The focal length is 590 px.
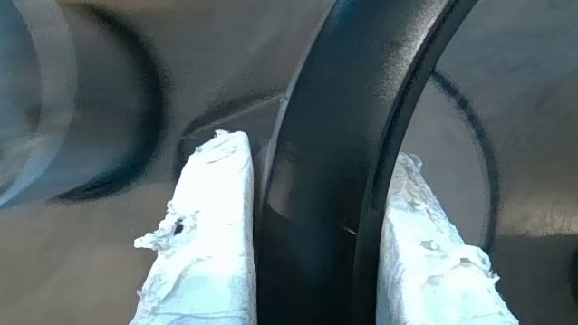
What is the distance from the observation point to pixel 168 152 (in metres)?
0.70

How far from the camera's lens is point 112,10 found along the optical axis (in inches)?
27.64

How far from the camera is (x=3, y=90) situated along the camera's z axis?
0.41 m

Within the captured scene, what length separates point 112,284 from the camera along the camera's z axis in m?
0.69

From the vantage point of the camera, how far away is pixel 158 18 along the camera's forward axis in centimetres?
70.4

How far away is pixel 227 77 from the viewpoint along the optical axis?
0.71 metres

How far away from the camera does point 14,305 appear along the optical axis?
687 mm

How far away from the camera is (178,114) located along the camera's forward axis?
70.3 cm

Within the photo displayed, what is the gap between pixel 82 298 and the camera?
27.24 inches

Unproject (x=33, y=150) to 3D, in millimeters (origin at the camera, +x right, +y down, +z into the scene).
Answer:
(-189, -9, 420)

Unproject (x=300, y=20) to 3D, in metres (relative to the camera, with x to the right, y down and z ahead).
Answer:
(0.012, -0.171, 0.714)
